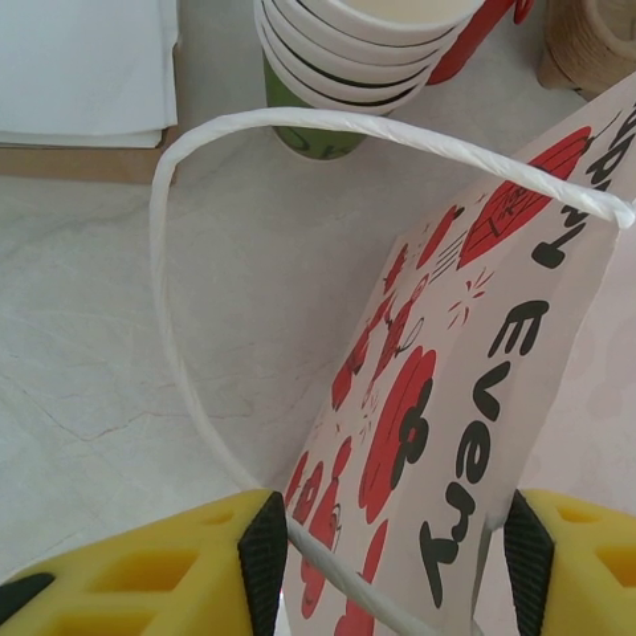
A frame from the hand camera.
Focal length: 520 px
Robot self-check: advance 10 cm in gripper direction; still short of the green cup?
Yes

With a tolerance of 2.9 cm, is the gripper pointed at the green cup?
No

